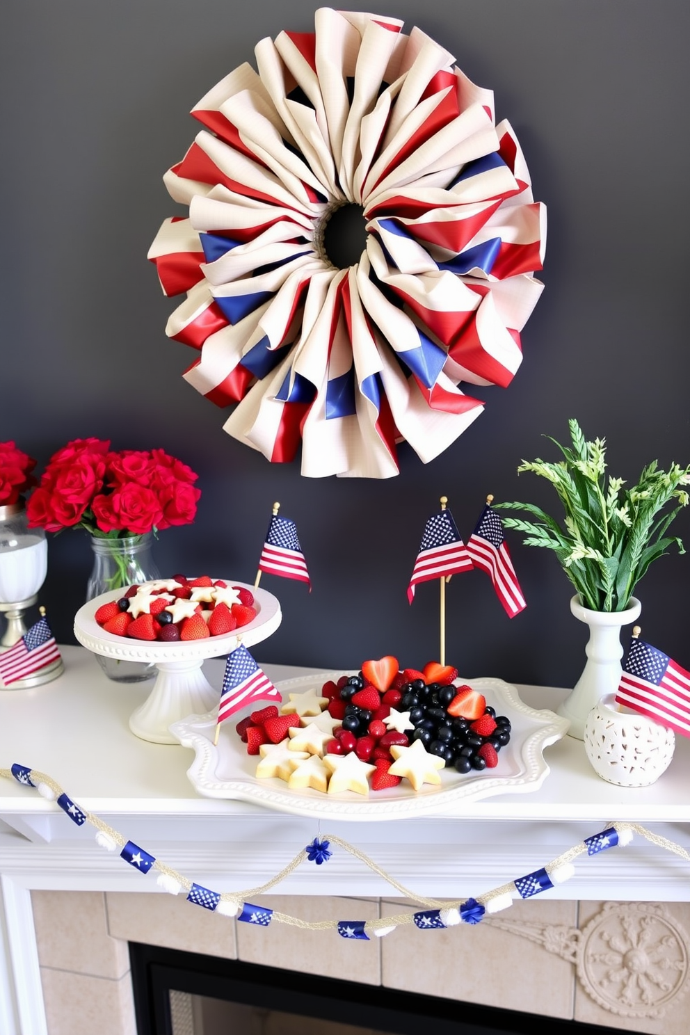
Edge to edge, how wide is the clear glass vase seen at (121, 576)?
roughly 10 cm

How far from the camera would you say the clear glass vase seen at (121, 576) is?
roughly 178 cm

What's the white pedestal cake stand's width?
roughly 23 cm

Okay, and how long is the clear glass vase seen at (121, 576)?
roughly 19 cm

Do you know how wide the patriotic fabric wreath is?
roughly 47 cm

